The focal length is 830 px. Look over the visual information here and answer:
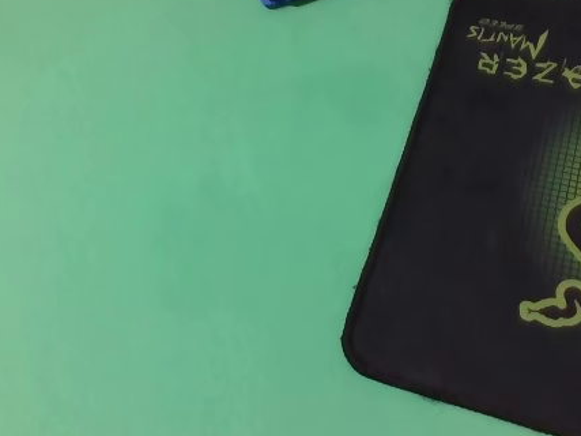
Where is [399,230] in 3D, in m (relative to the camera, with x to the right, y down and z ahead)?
(0.053, 0.006, 0.404)

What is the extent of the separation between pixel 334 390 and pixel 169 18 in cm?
24.4

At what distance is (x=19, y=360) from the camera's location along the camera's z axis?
1.266 feet

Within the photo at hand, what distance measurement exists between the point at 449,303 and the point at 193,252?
0.125m

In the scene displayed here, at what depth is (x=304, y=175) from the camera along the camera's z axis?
42.5 centimetres

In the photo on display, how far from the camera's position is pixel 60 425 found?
1.212ft

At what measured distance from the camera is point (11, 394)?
37.8cm

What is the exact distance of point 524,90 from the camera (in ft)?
1.444

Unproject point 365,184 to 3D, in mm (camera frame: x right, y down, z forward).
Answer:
(38, -17, 420)

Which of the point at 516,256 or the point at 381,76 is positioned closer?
the point at 516,256

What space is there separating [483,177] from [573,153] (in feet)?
0.154

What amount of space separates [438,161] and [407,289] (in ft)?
0.242

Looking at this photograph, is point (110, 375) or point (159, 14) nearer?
point (110, 375)

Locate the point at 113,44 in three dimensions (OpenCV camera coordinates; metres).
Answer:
(-0.103, -0.101, 0.479)

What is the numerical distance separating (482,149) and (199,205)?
147 millimetres

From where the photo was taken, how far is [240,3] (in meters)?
0.489

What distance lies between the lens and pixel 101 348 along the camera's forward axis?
0.386 meters

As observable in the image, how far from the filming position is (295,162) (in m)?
0.429

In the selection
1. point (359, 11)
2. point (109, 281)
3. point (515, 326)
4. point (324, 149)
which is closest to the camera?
point (515, 326)

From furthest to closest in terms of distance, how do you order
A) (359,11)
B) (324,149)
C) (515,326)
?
(359,11) > (324,149) > (515,326)

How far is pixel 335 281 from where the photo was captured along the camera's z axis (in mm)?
395

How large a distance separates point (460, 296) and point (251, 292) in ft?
0.320

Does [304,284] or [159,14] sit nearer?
[304,284]
